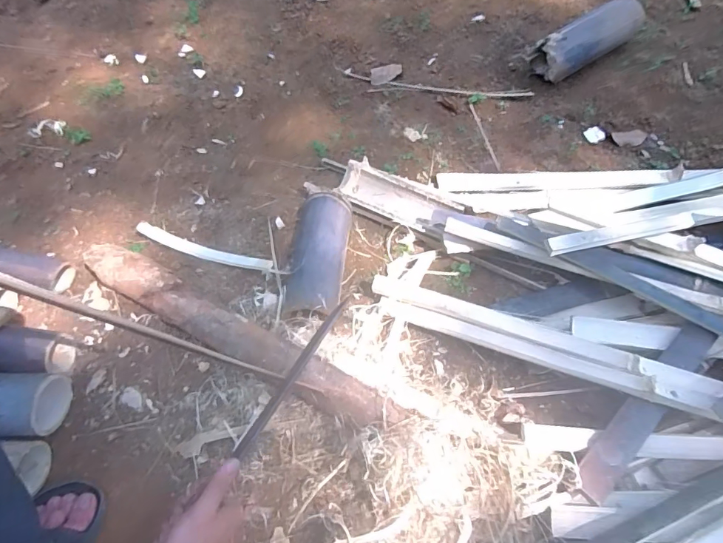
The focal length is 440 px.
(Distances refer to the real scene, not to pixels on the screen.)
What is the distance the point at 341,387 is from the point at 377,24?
102.3 cm

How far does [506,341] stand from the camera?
68.9 centimetres

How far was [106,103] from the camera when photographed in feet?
3.25

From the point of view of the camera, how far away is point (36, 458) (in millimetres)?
594

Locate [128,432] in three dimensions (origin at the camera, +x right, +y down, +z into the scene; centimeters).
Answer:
(-33.6, 23.1, 63.2)

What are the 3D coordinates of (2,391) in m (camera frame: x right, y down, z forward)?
(-0.457, 0.153, 0.558)

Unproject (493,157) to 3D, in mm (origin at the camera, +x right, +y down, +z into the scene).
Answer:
(290, -251, 963)

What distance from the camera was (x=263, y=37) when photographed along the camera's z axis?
115.0 cm

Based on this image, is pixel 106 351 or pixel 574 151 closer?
pixel 106 351

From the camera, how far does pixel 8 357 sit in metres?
0.60

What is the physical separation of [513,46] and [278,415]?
1.09 metres

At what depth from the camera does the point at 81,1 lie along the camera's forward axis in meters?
1.18

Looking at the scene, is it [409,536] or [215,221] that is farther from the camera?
[215,221]

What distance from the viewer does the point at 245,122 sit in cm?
99.9

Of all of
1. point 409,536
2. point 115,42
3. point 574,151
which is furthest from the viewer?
point 115,42

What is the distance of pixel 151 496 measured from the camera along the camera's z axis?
0.59m

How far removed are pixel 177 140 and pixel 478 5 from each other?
0.91 m

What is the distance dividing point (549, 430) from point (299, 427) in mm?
362

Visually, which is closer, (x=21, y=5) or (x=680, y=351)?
(x=680, y=351)

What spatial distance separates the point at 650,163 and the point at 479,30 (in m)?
0.57

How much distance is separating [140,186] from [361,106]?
518 mm

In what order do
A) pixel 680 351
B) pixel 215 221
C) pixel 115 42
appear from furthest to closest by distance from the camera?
pixel 115 42
pixel 215 221
pixel 680 351

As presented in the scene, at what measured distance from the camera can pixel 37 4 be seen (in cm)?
115.5
